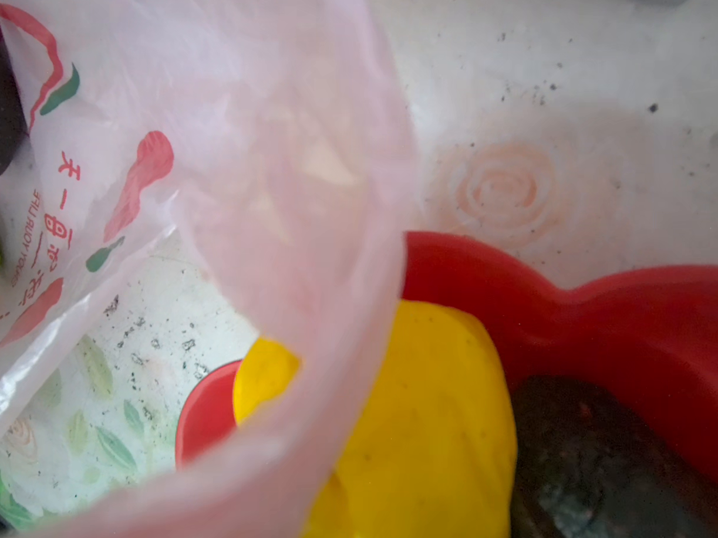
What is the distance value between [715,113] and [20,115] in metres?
0.30

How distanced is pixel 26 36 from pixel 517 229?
24.1cm

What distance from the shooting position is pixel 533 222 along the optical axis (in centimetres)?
13.2

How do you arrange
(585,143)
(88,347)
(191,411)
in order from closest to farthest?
(585,143) < (191,411) < (88,347)

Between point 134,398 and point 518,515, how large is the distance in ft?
0.76

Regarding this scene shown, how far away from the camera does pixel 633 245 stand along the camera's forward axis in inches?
4.80

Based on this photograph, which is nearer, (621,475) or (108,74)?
(621,475)

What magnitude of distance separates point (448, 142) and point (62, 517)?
1.198 ft

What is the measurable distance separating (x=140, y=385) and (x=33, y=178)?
0.12 metres

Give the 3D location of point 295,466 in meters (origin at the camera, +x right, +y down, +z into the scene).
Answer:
(-0.011, 0.032, 0.070)

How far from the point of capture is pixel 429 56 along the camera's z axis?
133 mm

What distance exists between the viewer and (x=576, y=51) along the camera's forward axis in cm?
11.6

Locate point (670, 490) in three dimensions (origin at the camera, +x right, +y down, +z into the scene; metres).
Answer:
(0.077, 0.051, 0.094)

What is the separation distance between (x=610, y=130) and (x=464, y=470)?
107mm

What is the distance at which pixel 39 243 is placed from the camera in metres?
0.24

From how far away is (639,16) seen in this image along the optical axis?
10.8cm

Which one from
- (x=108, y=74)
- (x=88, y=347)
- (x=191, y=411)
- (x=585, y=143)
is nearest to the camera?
(x=585, y=143)

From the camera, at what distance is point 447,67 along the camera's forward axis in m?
0.13

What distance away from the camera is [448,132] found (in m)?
0.14

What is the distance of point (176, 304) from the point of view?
0.686 feet

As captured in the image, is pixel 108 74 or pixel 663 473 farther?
pixel 108 74

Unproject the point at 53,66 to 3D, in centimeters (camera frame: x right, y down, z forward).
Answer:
(-14.5, -9.1, 19.5)

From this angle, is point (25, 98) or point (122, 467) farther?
point (122, 467)
